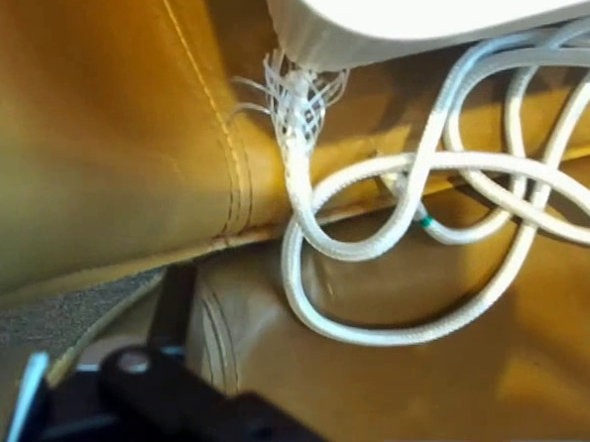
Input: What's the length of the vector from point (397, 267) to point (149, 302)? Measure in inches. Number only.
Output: 4.1
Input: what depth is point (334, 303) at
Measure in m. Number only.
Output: 0.293
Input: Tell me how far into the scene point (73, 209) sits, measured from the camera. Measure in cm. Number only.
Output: 15.9
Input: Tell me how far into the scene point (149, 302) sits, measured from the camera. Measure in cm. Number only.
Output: 24.9
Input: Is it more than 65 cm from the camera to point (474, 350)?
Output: No
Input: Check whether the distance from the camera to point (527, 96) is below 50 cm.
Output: Yes
